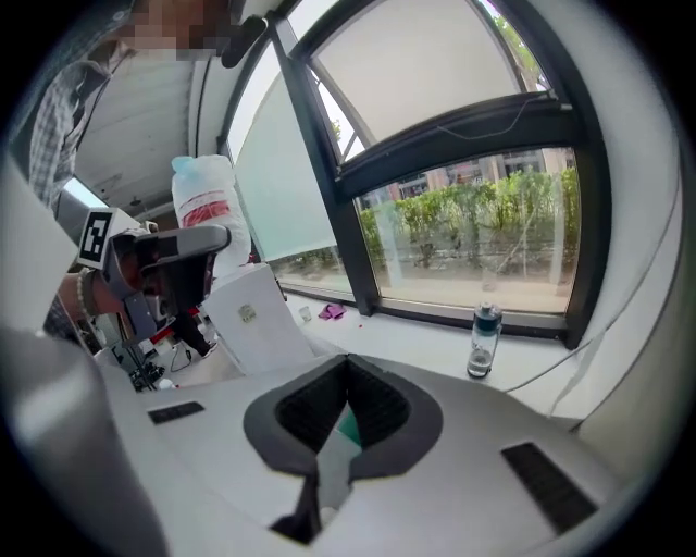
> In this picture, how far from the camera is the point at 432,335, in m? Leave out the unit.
0.599
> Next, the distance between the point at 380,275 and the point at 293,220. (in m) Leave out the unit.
0.773
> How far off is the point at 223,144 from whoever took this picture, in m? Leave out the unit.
1.496
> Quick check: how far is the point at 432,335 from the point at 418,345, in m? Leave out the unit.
0.075
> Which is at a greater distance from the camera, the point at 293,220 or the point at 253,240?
point at 253,240
